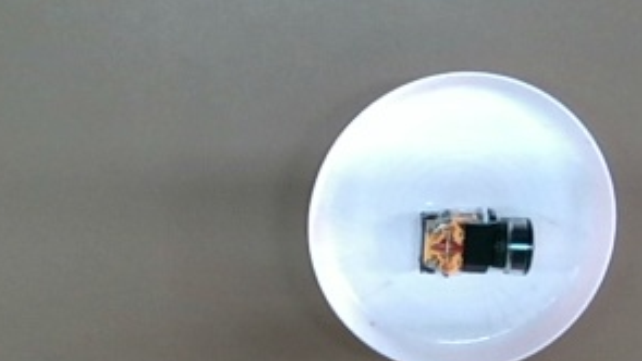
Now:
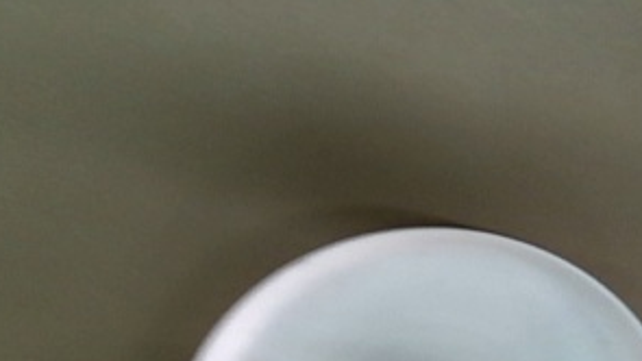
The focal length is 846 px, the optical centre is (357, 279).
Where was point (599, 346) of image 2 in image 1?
[546, 129]
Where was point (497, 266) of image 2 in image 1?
[473, 93]
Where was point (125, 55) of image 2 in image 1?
[233, 22]
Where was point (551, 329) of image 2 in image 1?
[515, 126]
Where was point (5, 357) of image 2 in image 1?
[195, 224]
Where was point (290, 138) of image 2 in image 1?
[337, 48]
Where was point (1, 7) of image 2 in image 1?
[158, 12]
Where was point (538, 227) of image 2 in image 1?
[492, 66]
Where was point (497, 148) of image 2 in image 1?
[457, 25]
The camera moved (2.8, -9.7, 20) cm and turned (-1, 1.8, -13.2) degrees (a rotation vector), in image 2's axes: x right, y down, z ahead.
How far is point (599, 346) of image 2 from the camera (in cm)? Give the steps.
Same point in image 1: (546, 129)
Lens distortion: small
With the camera's turn undone = (546, 129) rotated by (1, -1.8, 13.2) degrees = (550, 159)
Disparity in y = 159 - 346 = -187 px
Pixels from centre = 159 - 279 = -120 px
Depth = (focal length · move down - pixels from centre · move ahead) / disparity = (846 · (-9.7) - (-120) · 20) / (-187) = (-8206.2 - (-2400)) / (-187) = -5806.2 / (-187) = 31.0 cm
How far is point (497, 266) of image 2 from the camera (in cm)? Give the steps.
Same point in image 1: (473, 93)
Lens distortion: small
With the camera's turn undone = (473, 93) rotated by (1, -1.8, 13.2) degrees = (488, 107)
Disparity in y = 107 - 266 = -159 px
Pixels from centre = 107 - 279 = -172 px
Depth = (focal length · move down - pixels from centre · move ahead) / disparity = (846 · (-9.7) - (-172) · 20) / (-159) = (-8206.2 - (-3440)) / (-159) = -4766.2 / (-159) = 30.0 cm
